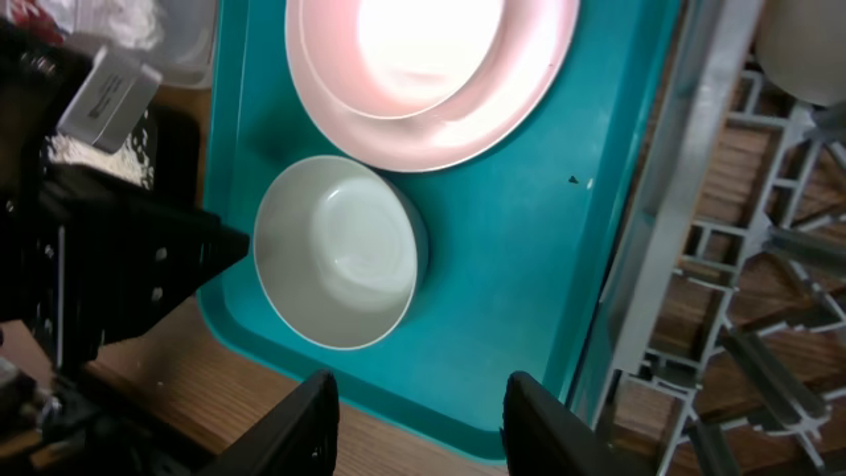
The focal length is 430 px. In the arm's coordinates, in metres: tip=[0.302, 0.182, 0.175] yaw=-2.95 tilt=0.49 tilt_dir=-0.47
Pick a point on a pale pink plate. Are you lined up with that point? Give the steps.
Pale pink plate: at (424, 143)
Where the gripper would land: (535, 257)
Error right in the picture ≈ -0.068 m
Error up in the picture ≈ 0.068 m
Picture right, in the arm's axes = (cos(yaw), sin(yaw)) = (cos(-2.95), sin(-2.95)) = (-0.982, -0.190)
Picture up, in the arm's axes = (-sin(yaw), cos(yaw)) = (0.190, -0.982)
Move = error right * picture right + error up * picture up = -0.068 * (-0.982, -0.190) + 0.068 * (0.190, -0.982) = (0.080, -0.054) m
Target = tip + move = (0.302, 0.182) + (0.080, -0.054) = (0.382, 0.128) m
Distance to move = sqrt(0.080^2 + (-0.054)^2) = 0.097 m
Lined up (within 0.02 m)? 0.097 >= 0.02, so no
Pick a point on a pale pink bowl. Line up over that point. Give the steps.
Pale pink bowl: at (394, 52)
Where the gripper would land: (535, 257)
Error right in the picture ≈ -0.093 m
Error up in the picture ≈ 0.127 m
Picture right, in the arm's axes = (cos(yaw), sin(yaw)) = (cos(-2.95), sin(-2.95)) = (-0.982, -0.190)
Picture up, in the arm's axes = (-sin(yaw), cos(yaw)) = (0.190, -0.982)
Move = error right * picture right + error up * picture up = -0.093 * (-0.982, -0.190) + 0.127 * (0.190, -0.982) = (0.115, -0.107) m
Target = tip + move = (0.302, 0.182) + (0.115, -0.107) = (0.417, 0.075) m
Distance to move = sqrt(0.115^2 + (-0.107)^2) = 0.157 m
Lined up already (within 0.02 m)? 0.157 >= 0.02, so no
